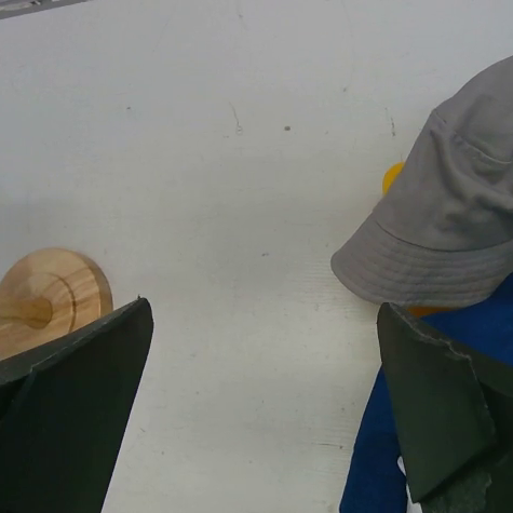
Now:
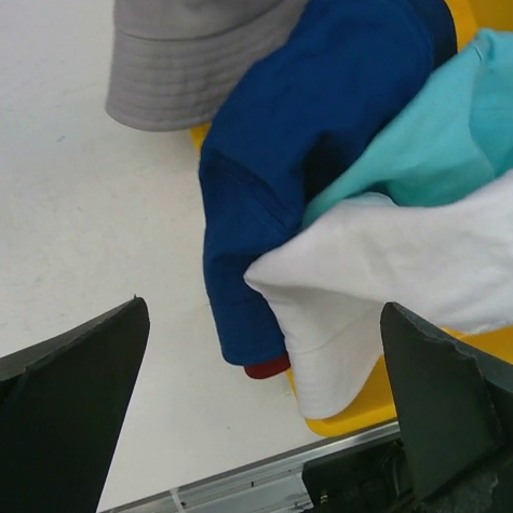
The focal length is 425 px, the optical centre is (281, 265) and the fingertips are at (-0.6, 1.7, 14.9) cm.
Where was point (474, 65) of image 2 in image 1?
out of view
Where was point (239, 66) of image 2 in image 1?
[455, 276]
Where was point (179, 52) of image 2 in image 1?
[415, 254]
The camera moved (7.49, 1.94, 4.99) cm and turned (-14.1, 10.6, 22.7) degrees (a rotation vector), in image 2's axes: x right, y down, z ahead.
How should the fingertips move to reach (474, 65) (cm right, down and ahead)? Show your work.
Match in image 1: out of view, so can't triangulate
Depth ≈ 21.1 cm
Right of the camera ≈ 9.8 cm
Down from the camera ≈ -10.1 cm
Offset = (right, down, depth) − fingertips = (9.8, -10.1, 21.1) − (-0.6, 1.7, 14.9) = (10.4, -11.8, 6.2) cm
Would closing now pinch that exact spot? no
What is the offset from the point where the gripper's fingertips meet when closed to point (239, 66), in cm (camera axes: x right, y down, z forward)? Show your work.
Match in image 1: (455, 276)
Lens distortion: small
Without the rotation = (455, 276) rotated by (14.1, -10.6, -22.7) degrees = (346, 122)
Shift in x = 346 − 239 = 107 px
Pixels from centre = 346 − 281 = 65 px
Depth = (focal length × move right − pixels from centre × move ahead) / shift = (425 × 7.49 − 65 × 4.99) / 107 = (3183.25 − 324.35) / 107 = 2858.9 / 107 = 26.7 cm
Right of the camera = (x − centre x) × depth / focal length = (239 − 281) × 26.7 / 425 = -2.6 cm
Down from the camera = (y − centre y) × depth / focal length = (66 − 265) × 26.7 / 425 = -12.5 cm
Offset = (right, down, depth) − fingertips = (-2.6, -12.5, 26.7) − (-0.6, 1.7, 14.9) = (-2.0, -14.2, 11.8) cm
Would closing now pinch that exact spot? no
